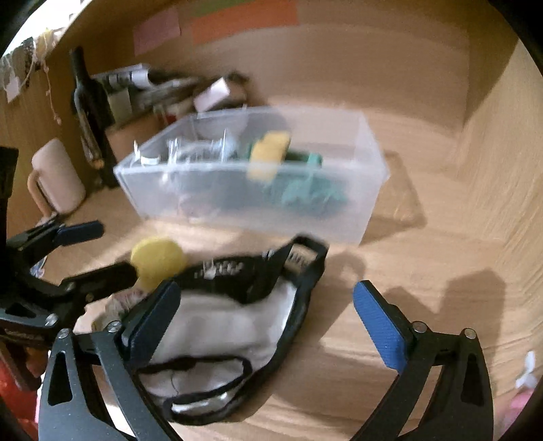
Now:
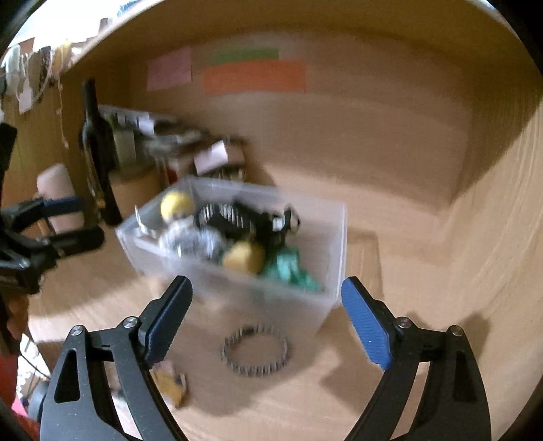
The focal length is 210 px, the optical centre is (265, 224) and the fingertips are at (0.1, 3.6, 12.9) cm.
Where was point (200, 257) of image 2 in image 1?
[212, 162]
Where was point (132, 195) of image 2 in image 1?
[130, 140]
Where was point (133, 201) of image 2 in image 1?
[131, 142]
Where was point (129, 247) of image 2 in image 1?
[129, 181]
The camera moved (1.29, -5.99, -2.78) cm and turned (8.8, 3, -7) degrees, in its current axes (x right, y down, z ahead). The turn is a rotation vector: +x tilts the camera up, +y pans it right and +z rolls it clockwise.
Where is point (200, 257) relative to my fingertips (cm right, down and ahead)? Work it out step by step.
In image 1: (212, 162)
Lens distortion: small
With the camera's turn undone = (212, 162) rotated by (-8.8, -3, 7) degrees = (208, 189)
Shift in y = 189 - 257 = -68 px
Pixels from centre = 189 - 224 = -35 px
Depth = (focal length · move down - pixels from centre · move ahead) / shift = (210 · (-5.99) - (-35) · (-2.78)) / (-68) = (-1257.9 - 97.3) / (-68) = -1355.2 / (-68) = 19.9 cm
Right of the camera ≈ -6.4 cm
Down from the camera ≈ 3.2 cm
Offset = (right, down, depth) - fingertips = (-6.4, 3.2, 19.9) - (0.1, 3.6, 12.9) = (-6.5, -0.4, 7.0) cm
Between the fingers? no
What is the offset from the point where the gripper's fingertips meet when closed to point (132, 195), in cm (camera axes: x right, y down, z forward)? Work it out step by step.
In image 1: (130, 140)
Lens distortion: too large to triangulate
Depth ≈ 27.5 cm
Right of the camera ≈ -20.4 cm
Down from the camera ≈ -4.4 cm
Offset = (right, down, depth) - fingertips = (-20.4, -4.4, 27.5) - (0.1, 3.6, 12.9) = (-20.5, -8.0, 14.6) cm
Between the fingers? no
